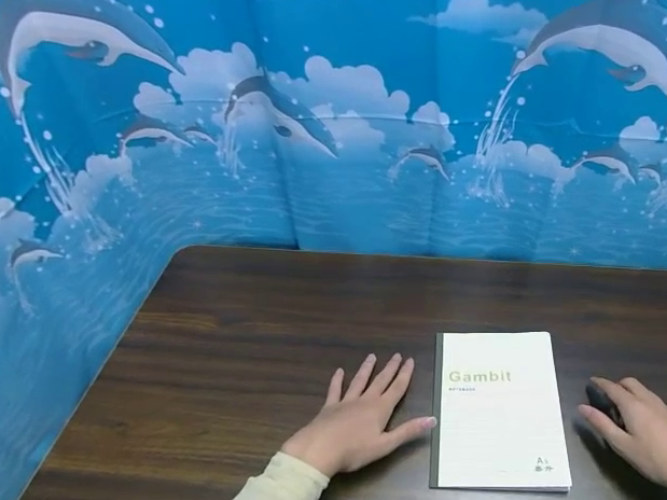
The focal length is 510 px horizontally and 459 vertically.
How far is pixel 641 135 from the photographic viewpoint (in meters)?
0.52

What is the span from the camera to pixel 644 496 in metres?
0.46

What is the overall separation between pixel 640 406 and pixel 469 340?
218 mm

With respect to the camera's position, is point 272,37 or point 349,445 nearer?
point 349,445

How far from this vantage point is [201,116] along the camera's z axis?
696mm

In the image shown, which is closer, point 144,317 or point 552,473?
point 552,473

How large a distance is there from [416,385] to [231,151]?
16.54 inches

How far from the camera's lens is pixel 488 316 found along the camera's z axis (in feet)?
2.11

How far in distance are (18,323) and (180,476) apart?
0.23 meters

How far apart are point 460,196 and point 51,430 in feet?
1.84

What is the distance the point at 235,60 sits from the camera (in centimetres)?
62.0

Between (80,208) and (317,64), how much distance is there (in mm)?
323

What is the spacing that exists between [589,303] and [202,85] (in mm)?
576

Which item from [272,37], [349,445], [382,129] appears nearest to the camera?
[349,445]

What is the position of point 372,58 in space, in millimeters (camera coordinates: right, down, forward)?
(44, -225, 552)

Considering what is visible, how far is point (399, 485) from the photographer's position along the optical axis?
20.30 inches

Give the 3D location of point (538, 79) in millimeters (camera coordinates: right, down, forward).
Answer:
(220, -206, 526)

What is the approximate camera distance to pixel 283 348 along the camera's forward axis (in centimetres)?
66.4

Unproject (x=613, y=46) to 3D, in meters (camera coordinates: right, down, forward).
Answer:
(0.273, -0.224, 0.466)

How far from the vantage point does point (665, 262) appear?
655 millimetres

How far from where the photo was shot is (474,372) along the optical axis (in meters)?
0.59

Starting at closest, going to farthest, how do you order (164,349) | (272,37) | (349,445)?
(349,445), (272,37), (164,349)

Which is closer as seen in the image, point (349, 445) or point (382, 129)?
point (349, 445)
